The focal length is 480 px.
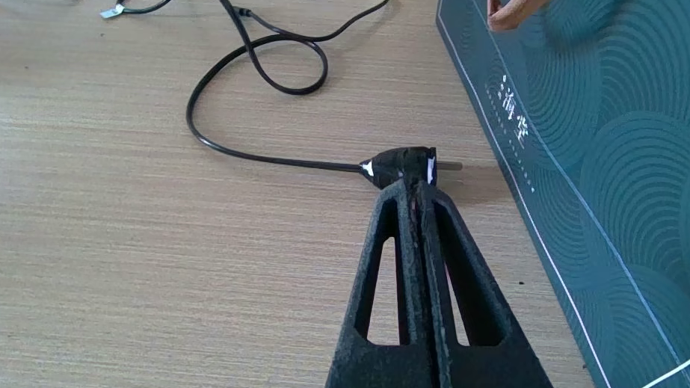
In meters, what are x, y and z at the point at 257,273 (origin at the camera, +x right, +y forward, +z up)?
(-0.045, 0.252, -0.041)

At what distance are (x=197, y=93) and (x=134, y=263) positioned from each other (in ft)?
0.430

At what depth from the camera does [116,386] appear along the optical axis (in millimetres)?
219

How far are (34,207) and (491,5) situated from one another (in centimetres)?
26.5

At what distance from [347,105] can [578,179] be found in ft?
0.550

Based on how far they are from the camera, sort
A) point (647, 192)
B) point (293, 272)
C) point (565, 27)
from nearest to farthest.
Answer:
1. point (647, 192)
2. point (565, 27)
3. point (293, 272)

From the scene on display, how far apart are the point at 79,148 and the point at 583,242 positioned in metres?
0.294

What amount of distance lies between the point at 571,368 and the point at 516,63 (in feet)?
0.506

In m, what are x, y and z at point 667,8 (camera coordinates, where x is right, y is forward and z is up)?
(0.100, 0.146, 0.057)

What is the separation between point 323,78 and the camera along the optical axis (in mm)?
342

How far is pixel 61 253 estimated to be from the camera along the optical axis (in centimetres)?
26.4

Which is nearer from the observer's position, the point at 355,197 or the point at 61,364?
the point at 61,364

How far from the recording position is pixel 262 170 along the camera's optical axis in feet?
0.971

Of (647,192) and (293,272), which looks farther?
(293,272)

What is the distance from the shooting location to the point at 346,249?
260 mm

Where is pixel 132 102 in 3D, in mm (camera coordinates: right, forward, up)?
(-143, 338, 62)

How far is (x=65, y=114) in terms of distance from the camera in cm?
33.2

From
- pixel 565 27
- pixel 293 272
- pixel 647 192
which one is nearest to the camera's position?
pixel 647 192

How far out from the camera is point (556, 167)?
0.731ft

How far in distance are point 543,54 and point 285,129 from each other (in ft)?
0.535

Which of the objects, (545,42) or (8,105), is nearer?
(545,42)

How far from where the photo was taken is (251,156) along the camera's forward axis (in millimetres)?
299

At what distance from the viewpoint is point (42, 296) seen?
0.816 ft
